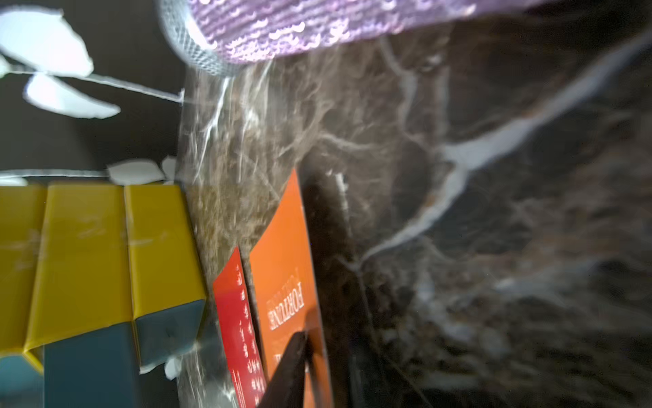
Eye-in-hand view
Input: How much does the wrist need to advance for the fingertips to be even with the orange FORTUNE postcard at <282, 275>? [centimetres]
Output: Close to 3.1 cm.
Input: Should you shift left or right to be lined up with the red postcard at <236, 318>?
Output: left
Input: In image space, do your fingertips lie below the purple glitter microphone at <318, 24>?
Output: Yes.
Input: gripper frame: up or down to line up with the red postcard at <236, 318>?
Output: For pointing at the red postcard at <236, 318>, the required vertical shift in the gripper's own frame is down.
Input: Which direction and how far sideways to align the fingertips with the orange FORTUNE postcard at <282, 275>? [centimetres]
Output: Probably 2.2 cm left.
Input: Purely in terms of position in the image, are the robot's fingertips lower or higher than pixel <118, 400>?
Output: In the image, the robot's fingertips appear higher than pixel <118, 400>.
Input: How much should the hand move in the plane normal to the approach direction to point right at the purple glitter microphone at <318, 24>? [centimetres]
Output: The gripper should go 0.2 cm left and 10.5 cm up.
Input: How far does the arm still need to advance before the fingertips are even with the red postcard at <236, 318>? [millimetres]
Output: 87 mm more.
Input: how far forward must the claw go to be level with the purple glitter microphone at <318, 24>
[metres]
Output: Roughly 0.028 m ahead of the tips.
